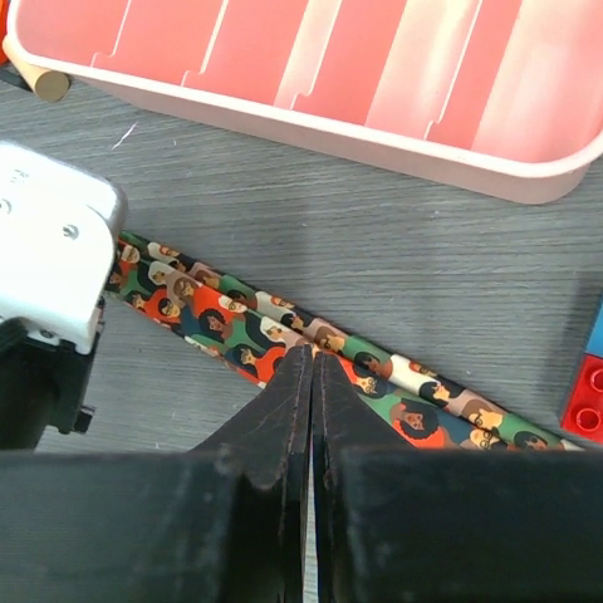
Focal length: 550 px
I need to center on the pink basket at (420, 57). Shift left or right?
right
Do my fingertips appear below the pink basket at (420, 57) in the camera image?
yes
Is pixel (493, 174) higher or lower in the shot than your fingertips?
higher
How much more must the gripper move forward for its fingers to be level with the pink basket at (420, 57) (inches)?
about 7.9 in
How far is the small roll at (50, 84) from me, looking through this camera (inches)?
about 14.7 in
